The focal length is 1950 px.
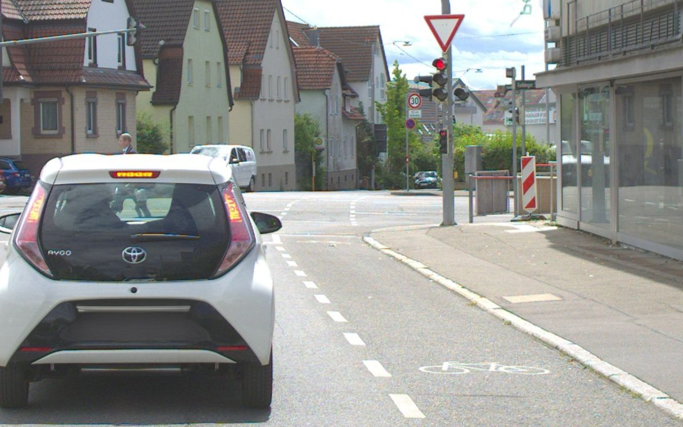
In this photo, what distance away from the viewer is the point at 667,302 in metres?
18.5

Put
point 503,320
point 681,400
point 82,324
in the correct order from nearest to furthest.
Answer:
point 82,324, point 681,400, point 503,320

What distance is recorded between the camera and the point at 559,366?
563 inches

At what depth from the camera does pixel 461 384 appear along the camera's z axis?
42.6 feet

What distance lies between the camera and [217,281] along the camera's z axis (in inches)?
419

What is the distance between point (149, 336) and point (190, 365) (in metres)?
0.28

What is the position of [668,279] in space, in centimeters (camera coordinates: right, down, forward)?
(356, 72, 2139)

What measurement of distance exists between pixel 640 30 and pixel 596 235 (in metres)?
5.19

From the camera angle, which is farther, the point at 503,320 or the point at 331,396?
the point at 503,320

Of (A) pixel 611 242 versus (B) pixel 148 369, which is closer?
(B) pixel 148 369

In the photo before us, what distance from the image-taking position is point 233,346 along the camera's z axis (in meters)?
10.5

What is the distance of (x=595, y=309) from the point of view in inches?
724

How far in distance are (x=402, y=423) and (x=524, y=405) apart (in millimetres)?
1065

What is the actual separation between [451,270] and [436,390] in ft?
40.0

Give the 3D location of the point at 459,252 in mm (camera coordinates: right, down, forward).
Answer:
(1709, 568, 28367)

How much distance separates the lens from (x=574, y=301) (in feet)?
62.7

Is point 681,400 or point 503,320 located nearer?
point 681,400

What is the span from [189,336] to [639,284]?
10.9 m

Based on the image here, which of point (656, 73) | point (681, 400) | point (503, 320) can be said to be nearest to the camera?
point (681, 400)

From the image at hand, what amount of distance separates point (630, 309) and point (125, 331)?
8.46 metres

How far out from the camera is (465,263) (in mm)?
25863

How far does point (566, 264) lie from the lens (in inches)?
976

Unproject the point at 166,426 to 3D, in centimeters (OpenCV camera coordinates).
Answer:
(-97, 117, 1076)
